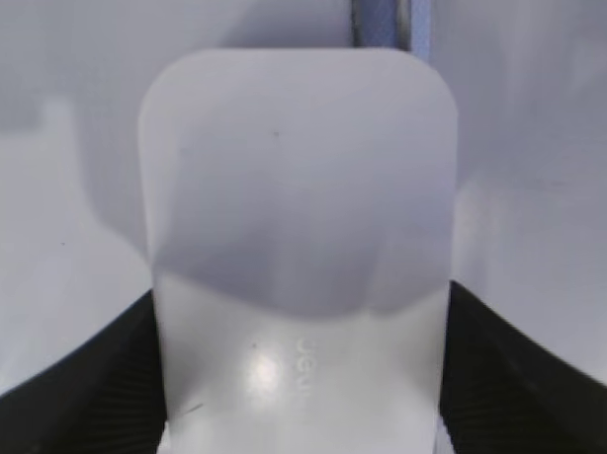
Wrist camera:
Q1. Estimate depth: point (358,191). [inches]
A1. 3.8 inches.

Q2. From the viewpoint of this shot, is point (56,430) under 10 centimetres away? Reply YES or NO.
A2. YES.

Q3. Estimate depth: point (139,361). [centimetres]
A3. 9.3 centimetres.

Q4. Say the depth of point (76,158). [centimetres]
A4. 11.9 centimetres.

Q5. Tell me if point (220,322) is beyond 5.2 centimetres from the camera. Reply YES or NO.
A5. YES.

